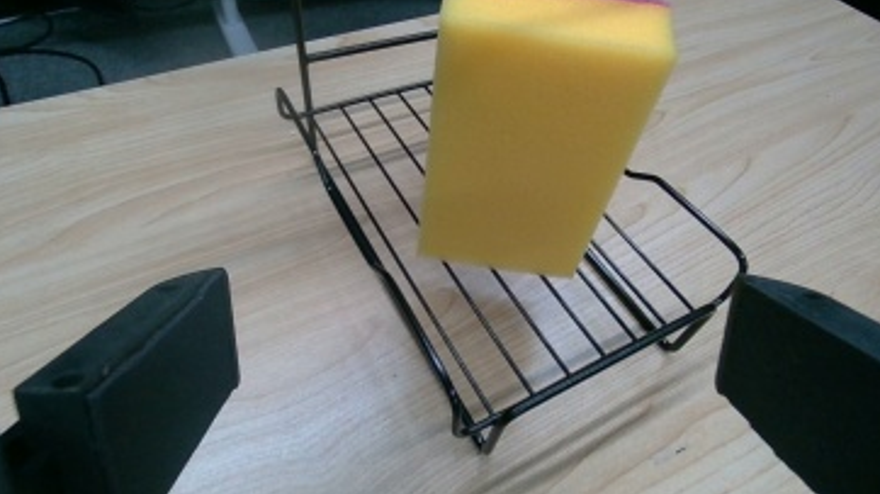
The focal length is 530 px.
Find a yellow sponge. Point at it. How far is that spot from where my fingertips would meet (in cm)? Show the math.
Where the fingertips would meet: pixel (468, 295), depth ≈ 11.4 cm
Yellow sponge: pixel (557, 54), depth ≈ 15.1 cm
Forward = object depth − fingertip depth = 15.1 − 11.4 = 3.7 cm
Right of the fingertips ≈ 2.9 cm
Down from the fingertips ≈ -6.7 cm
Straight-line distance = √(forward² + right² + down²) = √(3.7² + 2.9² + (-6.7)²) = 8.2 cm
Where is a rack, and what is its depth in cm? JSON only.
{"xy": [519, 334], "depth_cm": 25.5}
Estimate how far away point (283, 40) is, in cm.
145.9
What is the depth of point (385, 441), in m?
0.218
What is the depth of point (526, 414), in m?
0.230
